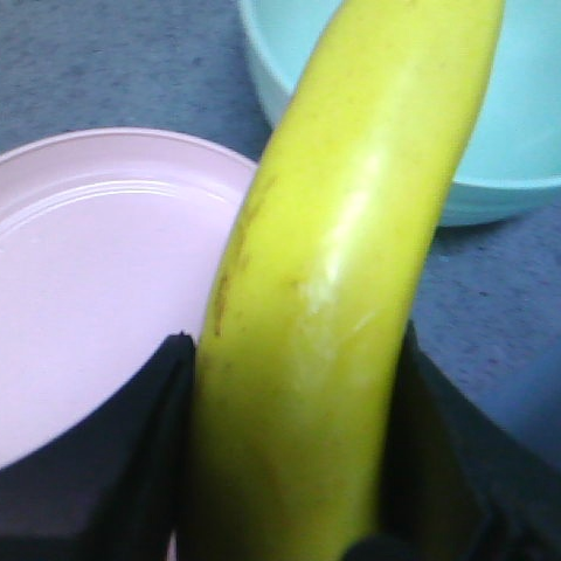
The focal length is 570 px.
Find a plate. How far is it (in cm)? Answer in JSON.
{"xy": [54, 304], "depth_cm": 25.8}
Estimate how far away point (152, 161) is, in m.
0.284
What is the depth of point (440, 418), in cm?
9.0
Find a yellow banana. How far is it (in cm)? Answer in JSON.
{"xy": [336, 281], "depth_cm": 10.1}
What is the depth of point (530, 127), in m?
0.306
